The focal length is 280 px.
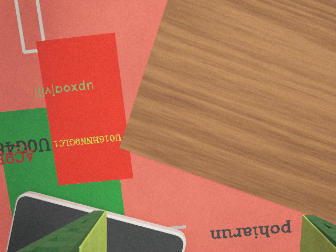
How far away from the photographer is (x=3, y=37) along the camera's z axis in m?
0.24

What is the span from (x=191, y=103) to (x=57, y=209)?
0.14 m

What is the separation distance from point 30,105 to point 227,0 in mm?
182

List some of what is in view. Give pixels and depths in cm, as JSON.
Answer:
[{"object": "phone", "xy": [60, 212], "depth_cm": 23.8}]

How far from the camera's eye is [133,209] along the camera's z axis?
24.0 centimetres

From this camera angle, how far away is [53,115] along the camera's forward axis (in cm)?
23.8

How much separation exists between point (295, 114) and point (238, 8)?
96 millimetres

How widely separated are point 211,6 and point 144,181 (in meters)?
0.15

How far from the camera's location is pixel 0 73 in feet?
0.79

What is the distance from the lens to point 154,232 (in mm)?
232

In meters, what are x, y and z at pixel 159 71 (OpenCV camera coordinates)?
(-0.006, -0.044, 0.225)

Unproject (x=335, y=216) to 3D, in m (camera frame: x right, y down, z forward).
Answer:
(0.141, 0.077, 0.222)

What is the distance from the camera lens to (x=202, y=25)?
0.22 metres

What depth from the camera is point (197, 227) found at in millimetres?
236

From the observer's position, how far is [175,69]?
0.733 feet
